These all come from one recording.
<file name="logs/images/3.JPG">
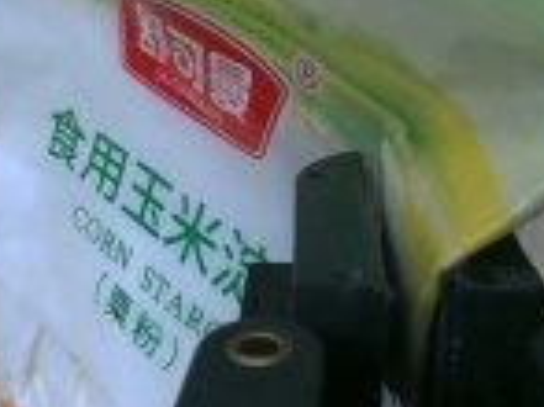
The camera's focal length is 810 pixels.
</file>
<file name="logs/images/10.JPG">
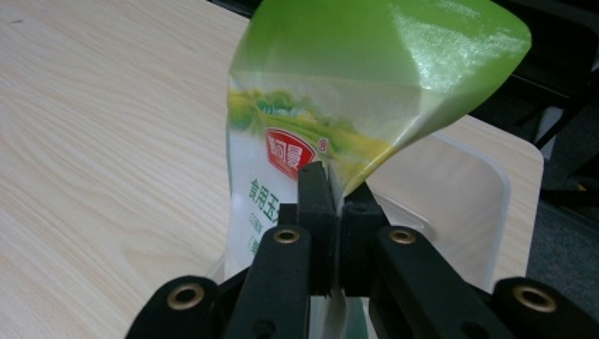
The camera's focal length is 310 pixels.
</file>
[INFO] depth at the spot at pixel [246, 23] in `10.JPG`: 0.48 meters
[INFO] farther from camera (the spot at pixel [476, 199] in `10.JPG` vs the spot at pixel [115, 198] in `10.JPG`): The spot at pixel [115, 198] in `10.JPG`
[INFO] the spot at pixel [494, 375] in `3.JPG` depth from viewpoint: 0.08 meters
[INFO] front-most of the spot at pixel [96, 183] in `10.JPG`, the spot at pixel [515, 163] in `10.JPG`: The spot at pixel [96, 183] in `10.JPG`
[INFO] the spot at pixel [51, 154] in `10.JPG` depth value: 0.31 meters
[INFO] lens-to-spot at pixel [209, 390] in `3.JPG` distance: 0.07 meters
